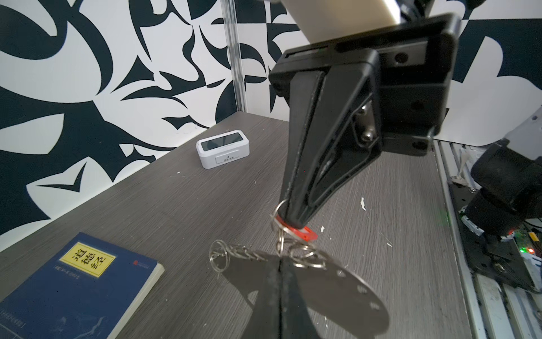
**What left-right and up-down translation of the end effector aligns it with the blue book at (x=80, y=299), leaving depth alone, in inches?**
Left: 10.8 in, down: 7.5 in.

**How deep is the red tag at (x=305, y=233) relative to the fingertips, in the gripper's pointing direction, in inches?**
0.6 in.

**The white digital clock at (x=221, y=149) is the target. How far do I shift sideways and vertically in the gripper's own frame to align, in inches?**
Left: 5.7 in, down: 4.3 in.

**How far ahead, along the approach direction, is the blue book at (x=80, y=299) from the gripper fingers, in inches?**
3.9 in.

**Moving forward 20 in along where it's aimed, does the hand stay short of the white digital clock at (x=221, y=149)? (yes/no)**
No.

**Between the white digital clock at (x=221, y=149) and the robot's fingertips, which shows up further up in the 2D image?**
The white digital clock at (x=221, y=149).

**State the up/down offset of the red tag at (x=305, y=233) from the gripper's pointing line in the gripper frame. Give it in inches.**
Up: 0.3 in.

